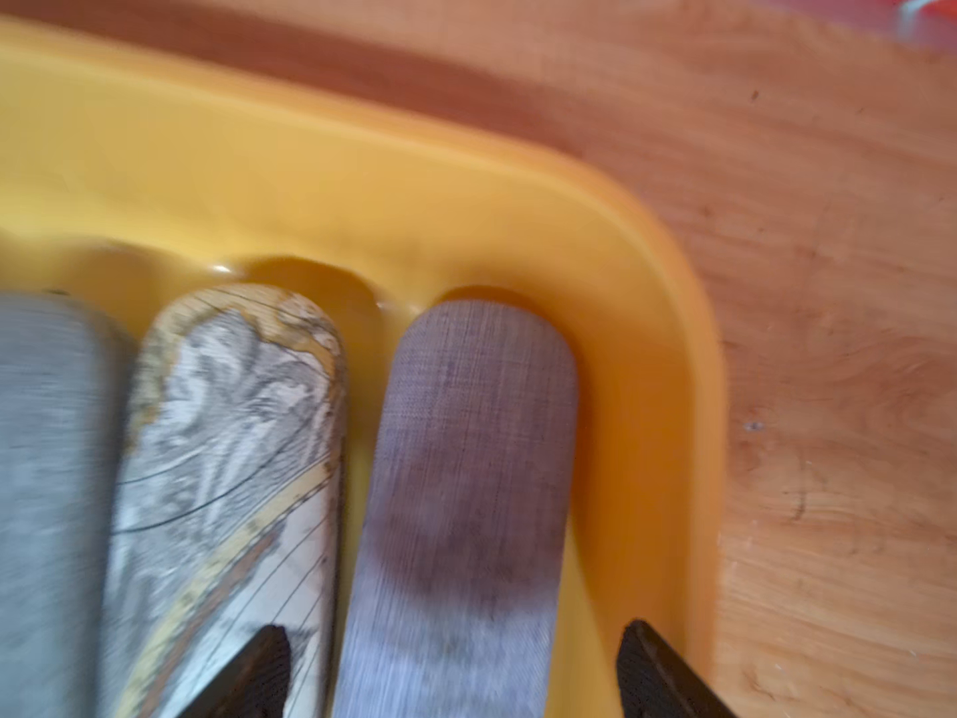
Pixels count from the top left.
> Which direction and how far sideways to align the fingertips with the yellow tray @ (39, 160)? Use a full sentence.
Relative to the jaws, the side-to-side position of the yellow tray @ (39, 160) is 12.4 centimeters to the left.
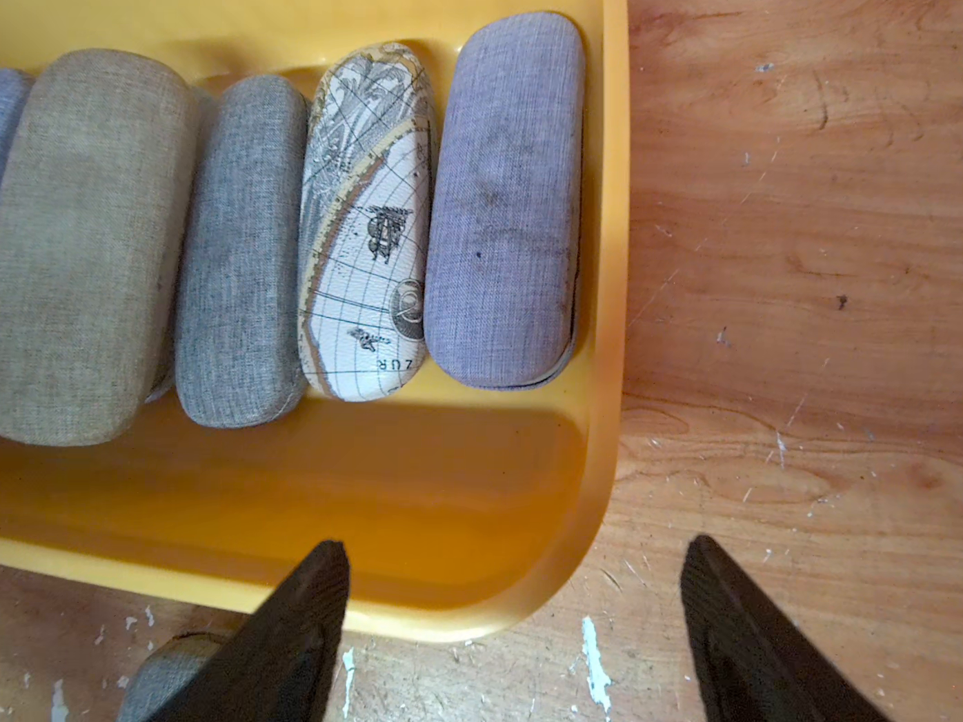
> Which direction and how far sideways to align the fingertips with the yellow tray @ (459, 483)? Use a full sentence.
Relative to the jaws, the side-to-side position of the yellow tray @ (459, 483) is 2.7 centimeters to the left.
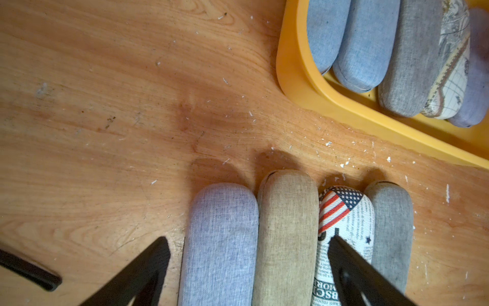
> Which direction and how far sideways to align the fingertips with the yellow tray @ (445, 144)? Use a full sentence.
Relative to the jaws, the side-to-side position of the yellow tray @ (445, 144) is 18.1 centimeters to the right.
